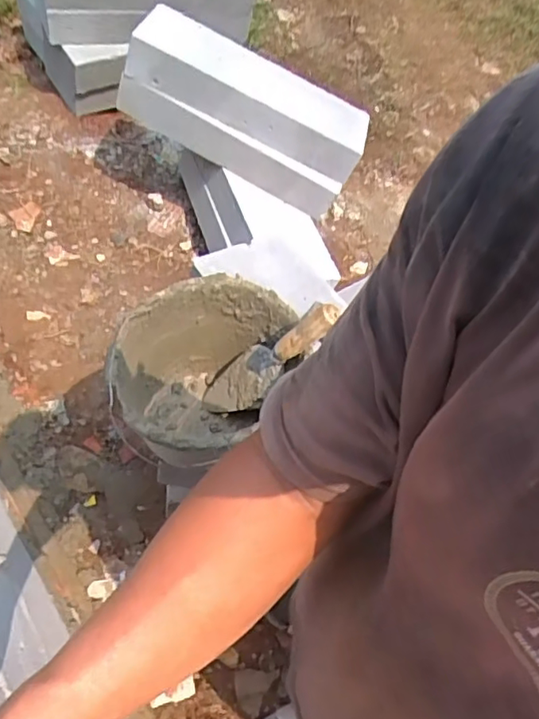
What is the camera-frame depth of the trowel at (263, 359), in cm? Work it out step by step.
Edge pixels: (317, 303), (217, 414)
Physical span across the line of sight ≈ 22.4 cm
Span in pixels = √((317 - 217)² + (414 - 303)²) = 149 px
Focal length ≈ 570 px
Distance = focal length × physical span / span in pixels = 570 × 22.4 / 149 = 85.7 cm
